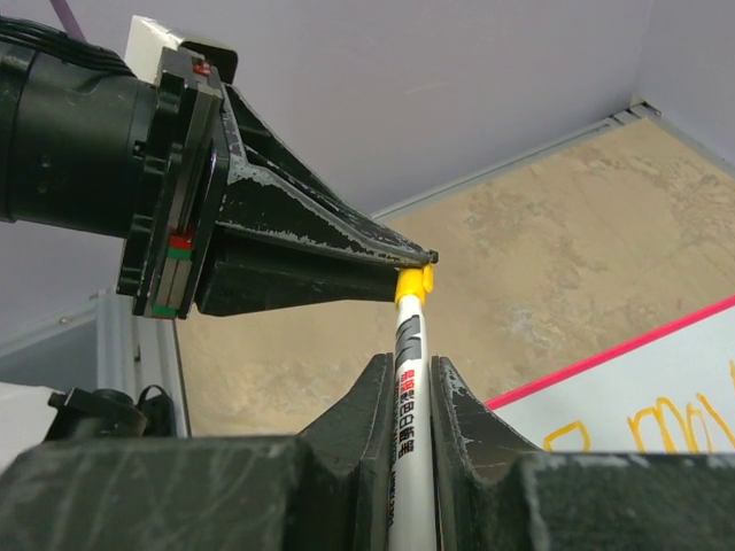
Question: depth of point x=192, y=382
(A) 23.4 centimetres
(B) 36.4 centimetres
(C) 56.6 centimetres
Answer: C

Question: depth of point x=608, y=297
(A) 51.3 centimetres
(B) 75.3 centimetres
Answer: A

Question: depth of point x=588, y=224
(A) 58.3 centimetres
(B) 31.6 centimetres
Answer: A

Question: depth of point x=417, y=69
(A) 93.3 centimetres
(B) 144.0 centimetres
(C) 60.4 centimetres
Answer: C

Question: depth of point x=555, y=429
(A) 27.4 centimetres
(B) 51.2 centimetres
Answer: A

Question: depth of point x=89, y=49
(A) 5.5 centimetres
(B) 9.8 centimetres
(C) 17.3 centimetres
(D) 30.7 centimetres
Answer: C

